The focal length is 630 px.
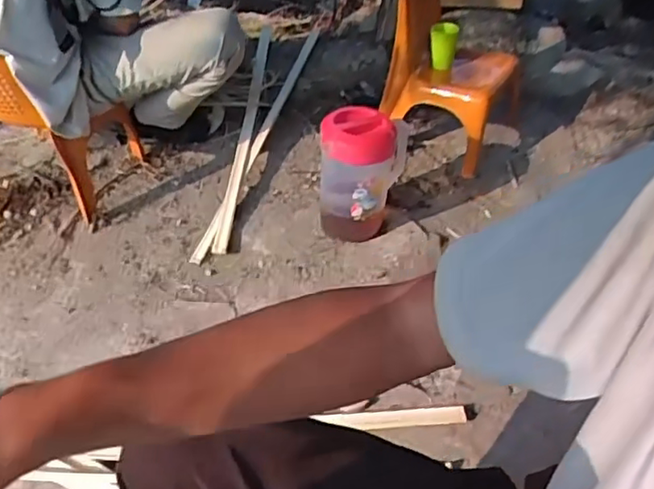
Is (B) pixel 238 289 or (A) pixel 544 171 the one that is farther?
(A) pixel 544 171

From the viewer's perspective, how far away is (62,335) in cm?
120.8

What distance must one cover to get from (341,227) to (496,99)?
0.697 meters

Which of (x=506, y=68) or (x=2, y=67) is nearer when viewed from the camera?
(x=2, y=67)

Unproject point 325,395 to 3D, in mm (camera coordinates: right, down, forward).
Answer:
(-1, 95, 398)

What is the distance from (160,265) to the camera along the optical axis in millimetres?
1385

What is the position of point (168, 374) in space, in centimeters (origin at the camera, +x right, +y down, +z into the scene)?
(-8.6, 7.1, 34.5)

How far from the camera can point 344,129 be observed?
4.236 ft

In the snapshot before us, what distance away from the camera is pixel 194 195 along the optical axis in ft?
5.220

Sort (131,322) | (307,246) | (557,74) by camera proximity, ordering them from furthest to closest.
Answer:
(557,74) → (307,246) → (131,322)

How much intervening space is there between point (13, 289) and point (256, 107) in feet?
2.646

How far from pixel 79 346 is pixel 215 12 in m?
0.720

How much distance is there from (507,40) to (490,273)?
6.692 feet

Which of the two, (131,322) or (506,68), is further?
(506,68)

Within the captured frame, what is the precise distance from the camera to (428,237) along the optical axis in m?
1.479

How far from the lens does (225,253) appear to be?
1.409 meters

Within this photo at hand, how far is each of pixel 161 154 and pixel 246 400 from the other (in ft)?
4.665

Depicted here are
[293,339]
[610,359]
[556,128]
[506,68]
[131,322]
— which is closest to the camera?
[610,359]

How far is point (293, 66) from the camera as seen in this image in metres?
1.895

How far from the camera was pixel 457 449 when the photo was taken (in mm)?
1032

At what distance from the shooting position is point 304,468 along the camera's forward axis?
508 millimetres

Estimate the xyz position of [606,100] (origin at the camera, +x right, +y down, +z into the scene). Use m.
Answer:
(0.889, -0.459, 2.006)

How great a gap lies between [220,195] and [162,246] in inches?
9.81
